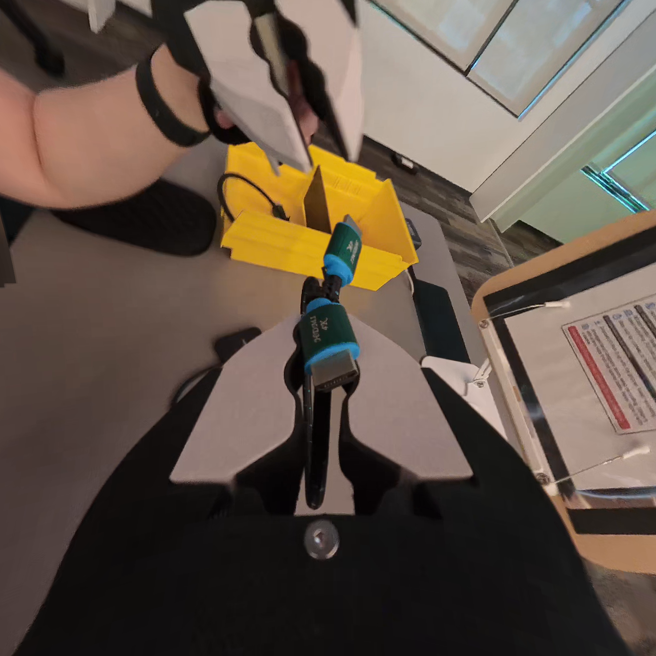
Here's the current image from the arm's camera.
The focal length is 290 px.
Could you estimate how far point (563, 18) is from the camera (centimeters)?
222.9
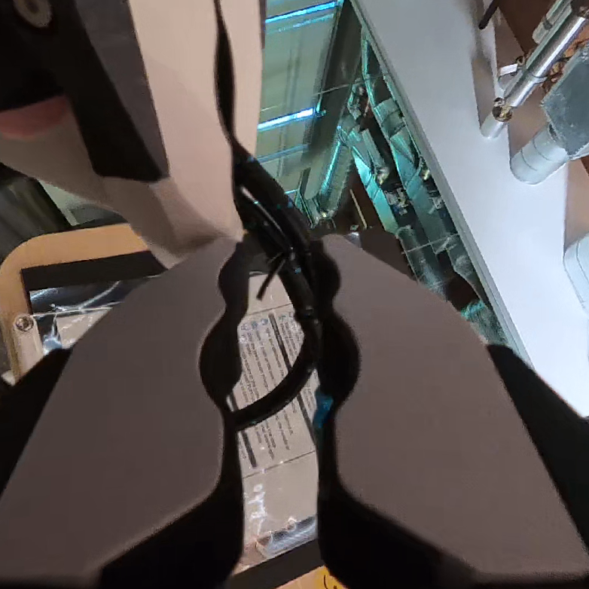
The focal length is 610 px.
Could you estimate how far point (386, 164) is from the camera (centimeters)?
460.0
